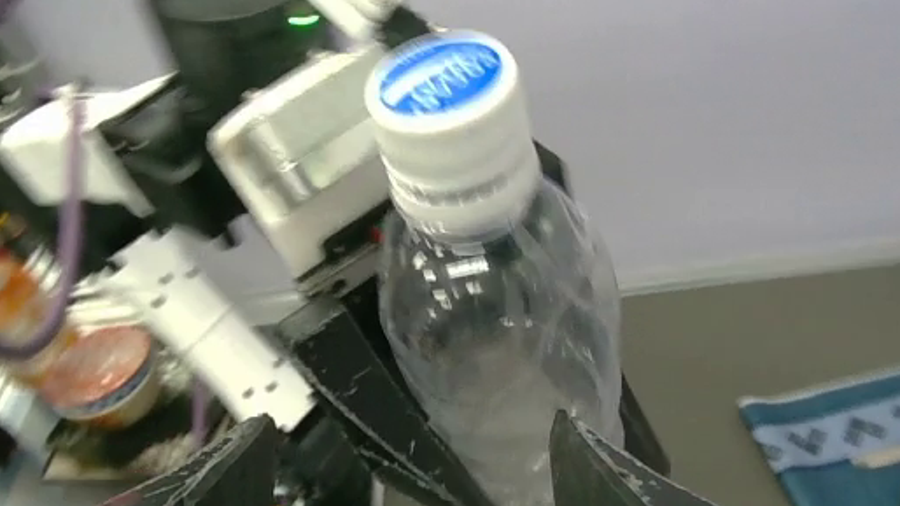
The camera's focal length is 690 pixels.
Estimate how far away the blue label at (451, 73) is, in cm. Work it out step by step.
True size ≈ 2.3 cm
Edge pixels: (378, 90), (502, 63)
Apparent size = sqrt((502 - 378)^2 + (90 - 63)^2) = 127 px
Depth = focal length * true size / apparent size = 690 * 2.3 / 127 = 12.5 cm
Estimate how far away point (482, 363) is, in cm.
15.7
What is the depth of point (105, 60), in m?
0.679
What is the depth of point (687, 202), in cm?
79.3
